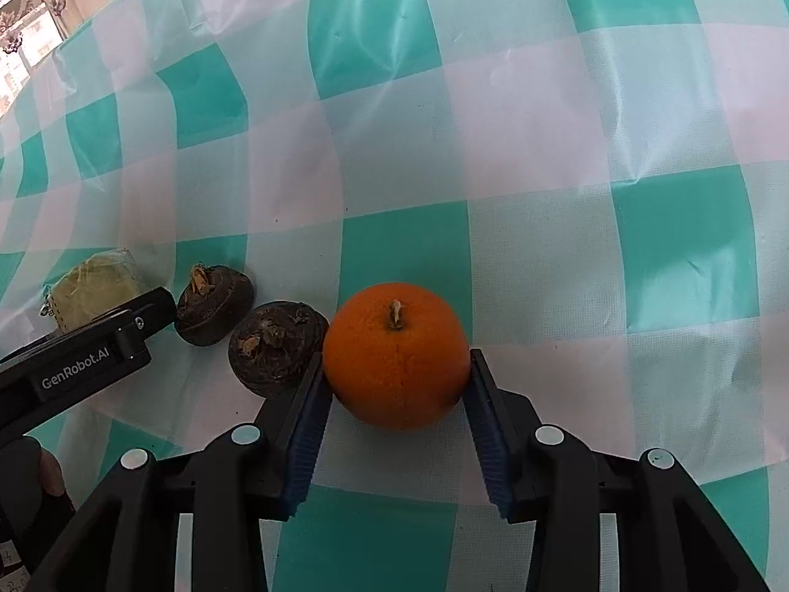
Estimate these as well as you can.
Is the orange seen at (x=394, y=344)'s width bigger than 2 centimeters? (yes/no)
Yes
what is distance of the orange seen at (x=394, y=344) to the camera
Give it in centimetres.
9.7
